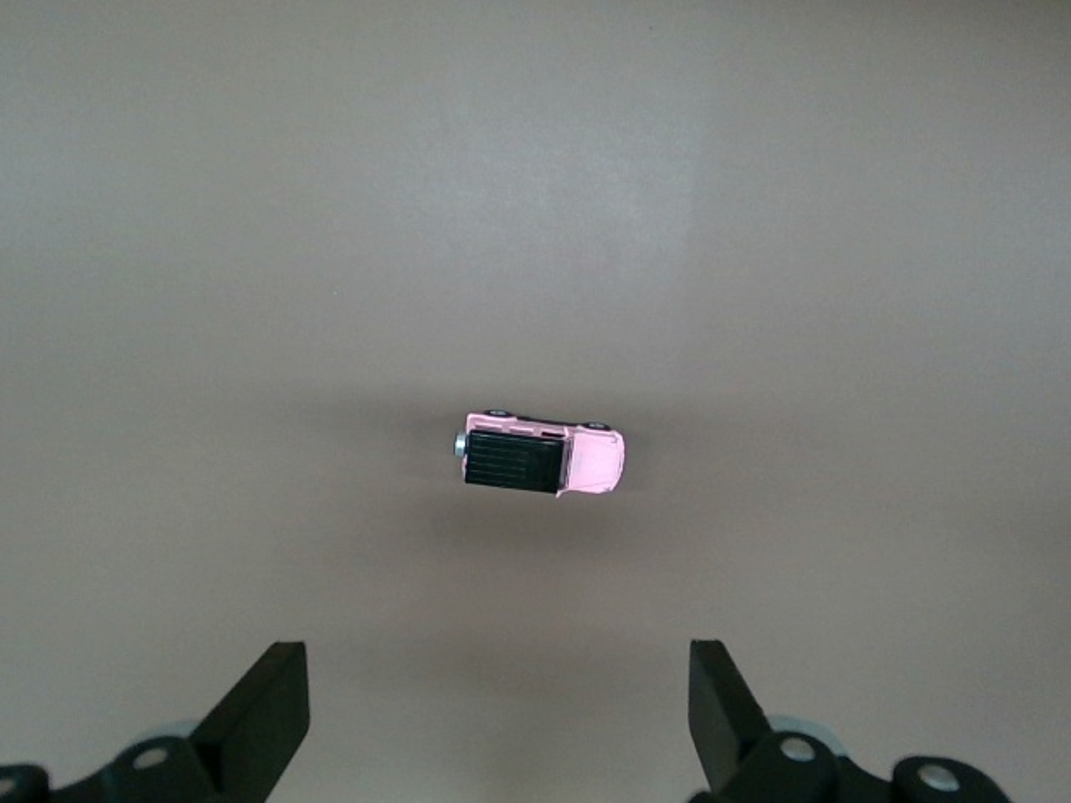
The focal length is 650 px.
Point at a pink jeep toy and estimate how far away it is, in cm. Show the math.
Location: (507, 450)
Edge pixels: (455, 443), (623, 464)
Size in pixels = sqrt((623 - 455)^2 + (464 - 443)^2) = 169 px
Real size ≈ 13.0 cm
Depth = focal length * real size / size in pixels = 650 * 13.0 / 169 = 50.0 cm
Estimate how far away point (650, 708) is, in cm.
57.6
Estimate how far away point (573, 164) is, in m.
0.490
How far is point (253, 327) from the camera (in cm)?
51.5
